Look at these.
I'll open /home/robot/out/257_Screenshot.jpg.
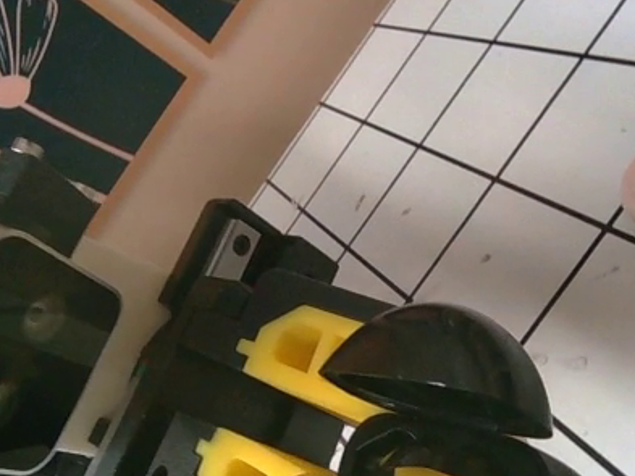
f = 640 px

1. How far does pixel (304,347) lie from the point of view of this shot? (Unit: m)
0.143
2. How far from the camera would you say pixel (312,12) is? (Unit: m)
0.729
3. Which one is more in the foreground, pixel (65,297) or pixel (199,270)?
pixel (65,297)
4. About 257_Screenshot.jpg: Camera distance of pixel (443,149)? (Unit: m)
0.488
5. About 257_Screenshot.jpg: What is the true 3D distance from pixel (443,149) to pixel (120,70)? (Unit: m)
0.372
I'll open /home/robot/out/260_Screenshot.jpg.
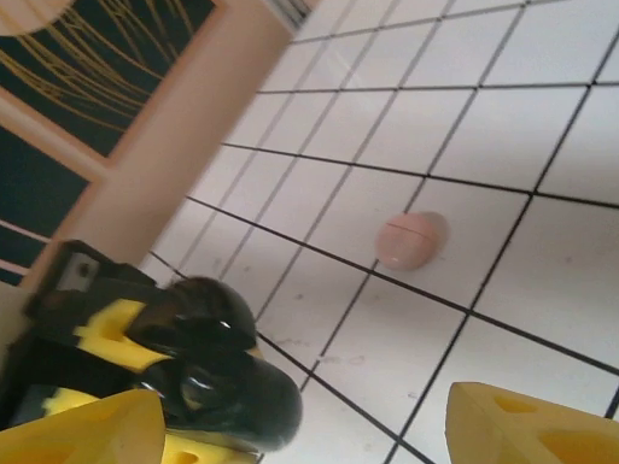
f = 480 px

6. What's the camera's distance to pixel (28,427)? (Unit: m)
0.072
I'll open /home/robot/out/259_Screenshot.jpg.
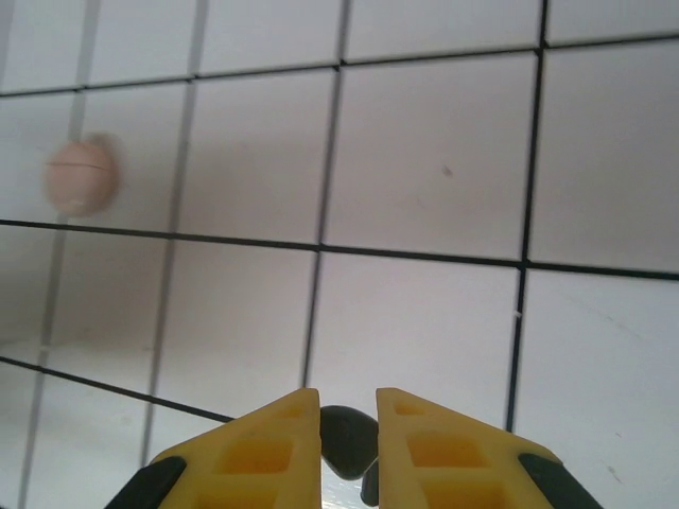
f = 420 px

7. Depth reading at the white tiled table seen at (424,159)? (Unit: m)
0.206
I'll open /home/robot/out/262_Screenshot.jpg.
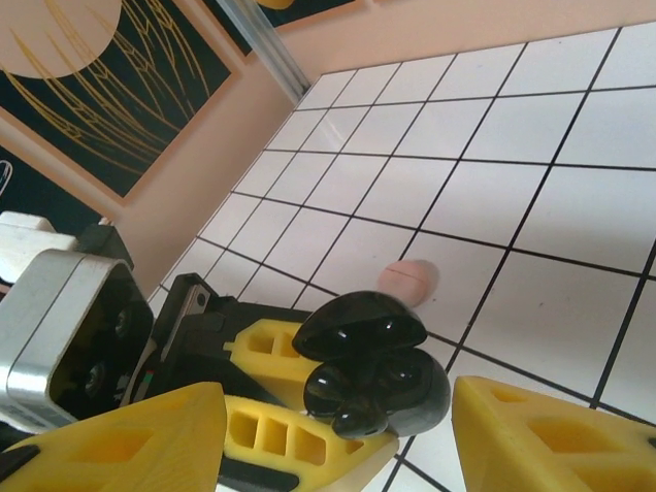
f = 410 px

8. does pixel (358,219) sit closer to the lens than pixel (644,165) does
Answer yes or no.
no
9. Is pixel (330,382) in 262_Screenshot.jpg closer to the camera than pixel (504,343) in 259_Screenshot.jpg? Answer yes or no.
yes
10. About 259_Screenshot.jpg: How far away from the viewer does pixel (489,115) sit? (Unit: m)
0.197
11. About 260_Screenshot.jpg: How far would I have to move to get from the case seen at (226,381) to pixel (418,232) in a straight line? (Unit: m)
0.287
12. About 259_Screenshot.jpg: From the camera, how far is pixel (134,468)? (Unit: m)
0.253
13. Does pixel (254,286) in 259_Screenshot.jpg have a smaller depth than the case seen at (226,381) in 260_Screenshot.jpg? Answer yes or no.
no
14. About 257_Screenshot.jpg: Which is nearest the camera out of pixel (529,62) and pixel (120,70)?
pixel (529,62)
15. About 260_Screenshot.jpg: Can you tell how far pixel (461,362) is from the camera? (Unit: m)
0.322
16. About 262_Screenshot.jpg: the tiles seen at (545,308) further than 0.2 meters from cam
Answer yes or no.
yes
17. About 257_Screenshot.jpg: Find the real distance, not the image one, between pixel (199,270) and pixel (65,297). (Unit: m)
0.051
